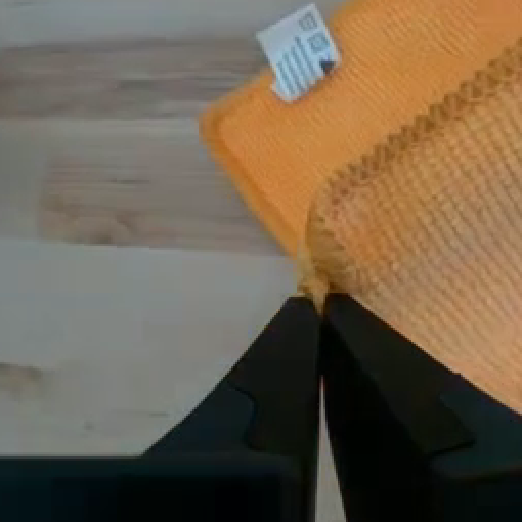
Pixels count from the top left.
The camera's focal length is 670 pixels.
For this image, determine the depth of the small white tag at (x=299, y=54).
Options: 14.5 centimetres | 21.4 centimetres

21.4 centimetres

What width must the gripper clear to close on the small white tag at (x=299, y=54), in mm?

21 millimetres

